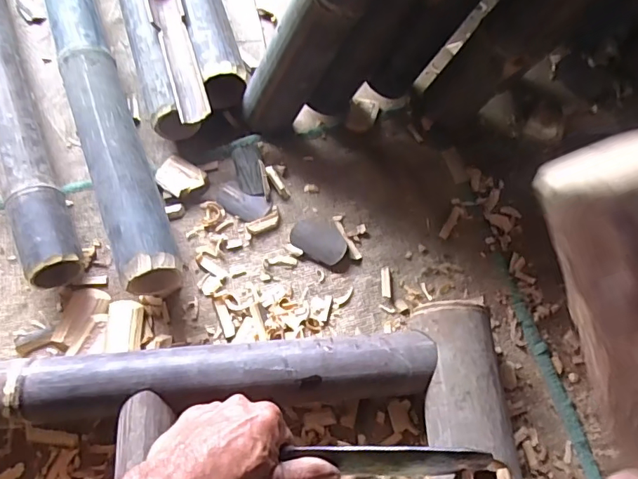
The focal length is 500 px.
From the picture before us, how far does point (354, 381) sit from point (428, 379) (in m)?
0.07

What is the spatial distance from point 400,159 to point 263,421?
0.36 m

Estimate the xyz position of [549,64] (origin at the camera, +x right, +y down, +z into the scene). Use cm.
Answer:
(32.0, -24.2, 68.8)

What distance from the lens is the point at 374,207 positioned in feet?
1.94

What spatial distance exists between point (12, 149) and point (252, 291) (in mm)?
312

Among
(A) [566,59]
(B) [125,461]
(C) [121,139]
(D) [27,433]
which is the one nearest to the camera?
(B) [125,461]

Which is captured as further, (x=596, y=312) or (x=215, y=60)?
(x=215, y=60)

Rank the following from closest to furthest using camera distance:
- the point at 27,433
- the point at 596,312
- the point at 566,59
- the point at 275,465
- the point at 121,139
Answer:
the point at 596,312
the point at 275,465
the point at 27,433
the point at 121,139
the point at 566,59

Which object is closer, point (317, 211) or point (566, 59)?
point (317, 211)

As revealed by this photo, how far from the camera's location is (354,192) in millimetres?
596

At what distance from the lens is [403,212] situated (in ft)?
1.93

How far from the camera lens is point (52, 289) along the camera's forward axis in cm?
54.9

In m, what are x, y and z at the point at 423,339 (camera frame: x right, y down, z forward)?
(0.098, 0.094, 0.467)

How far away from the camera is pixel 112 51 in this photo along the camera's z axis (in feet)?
2.28

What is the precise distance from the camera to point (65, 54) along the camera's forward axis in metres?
0.60

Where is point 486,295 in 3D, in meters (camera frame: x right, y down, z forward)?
(0.183, 0.061, 0.544)

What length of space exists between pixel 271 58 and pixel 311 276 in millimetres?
241

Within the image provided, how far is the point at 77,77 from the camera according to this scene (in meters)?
0.58

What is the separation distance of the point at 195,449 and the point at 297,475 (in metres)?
0.09

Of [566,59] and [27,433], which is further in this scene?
[566,59]

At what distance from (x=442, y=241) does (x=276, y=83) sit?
258 mm

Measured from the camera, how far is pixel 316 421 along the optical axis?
0.49 meters

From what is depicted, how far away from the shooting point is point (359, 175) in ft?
1.98
